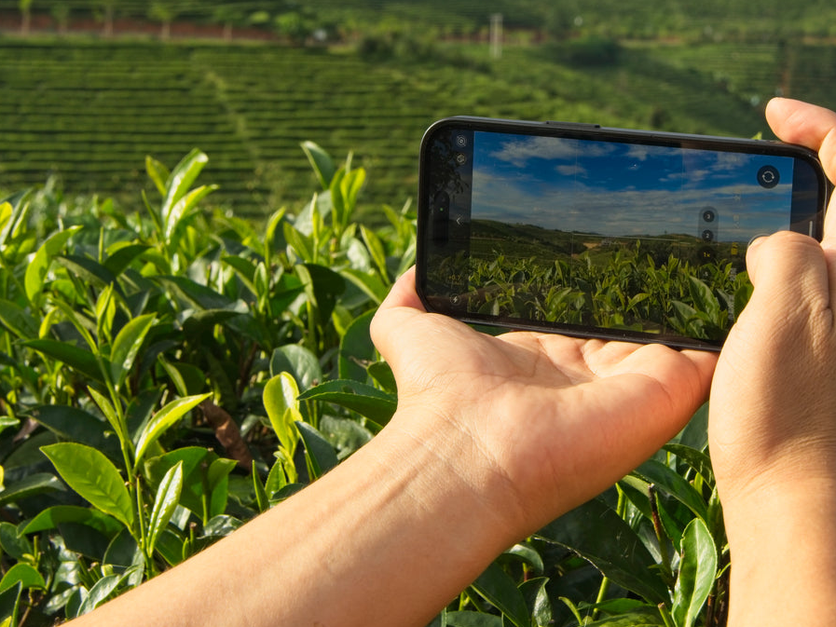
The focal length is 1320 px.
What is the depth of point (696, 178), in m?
0.470
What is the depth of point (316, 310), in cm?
56.3
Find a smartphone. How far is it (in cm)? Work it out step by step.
Position in the image: (603, 227)
Opposite edges: (420, 227), (821, 223)
Size in the image = √((821 − 420)² + (227 − 223)²) = 401 px
True size ≈ 14.6 cm
Distance from the camera = focal length × true size / size in the image = 1320 × 14.6 / 401 = 48.1 cm
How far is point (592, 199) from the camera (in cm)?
48.4
